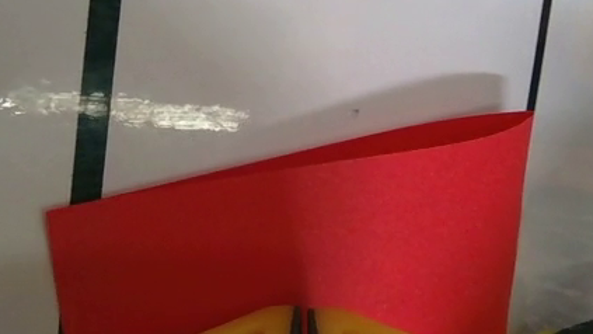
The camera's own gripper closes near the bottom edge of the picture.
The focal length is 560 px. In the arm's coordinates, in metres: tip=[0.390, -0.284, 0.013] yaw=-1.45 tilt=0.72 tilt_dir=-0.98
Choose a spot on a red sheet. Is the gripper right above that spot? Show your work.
Red sheet: pixel (398, 225)
Where the gripper would land: (295, 324)
Error right in the picture ≈ 0.022 m
Error up in the picture ≈ 0.013 m
Picture right, in the arm's axes = (cos(yaw), sin(yaw)) = (cos(-1.45), sin(-1.45)) = (0.121, -0.993)
Picture up, in the arm's axes = (-sin(yaw), cos(yaw)) = (0.993, 0.121)
Move = error right × picture right + error up × picture up = 0.022 × (0.121, -0.993) + 0.013 × (0.993, 0.121) = (0.016, -0.020) m
Target = tip + move = (0.390, -0.284) + (0.016, -0.020) = (0.406, -0.304) m
Distance to move = √(0.016² + (-0.020)²) = 0.026 m
Lined up (within 0.02 m)? 0.026 ≥ 0.02, so no
